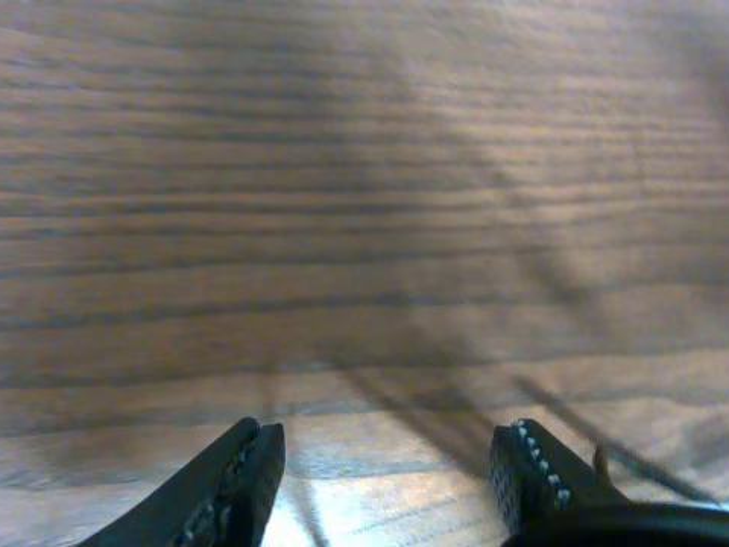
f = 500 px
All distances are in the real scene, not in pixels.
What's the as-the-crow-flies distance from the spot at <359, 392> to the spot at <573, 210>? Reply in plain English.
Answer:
Roughly 95 millimeters in a straight line.
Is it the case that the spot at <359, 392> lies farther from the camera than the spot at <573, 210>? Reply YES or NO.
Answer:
NO
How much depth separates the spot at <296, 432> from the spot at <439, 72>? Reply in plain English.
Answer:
The spot at <439, 72> sits 22 millimeters further back.
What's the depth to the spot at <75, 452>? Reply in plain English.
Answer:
I'd estimate 115 millimeters.
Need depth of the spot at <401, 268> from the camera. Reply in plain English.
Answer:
Roughly 144 millimeters from the viewpoint.
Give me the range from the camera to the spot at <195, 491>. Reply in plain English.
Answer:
65 millimeters, roughly.
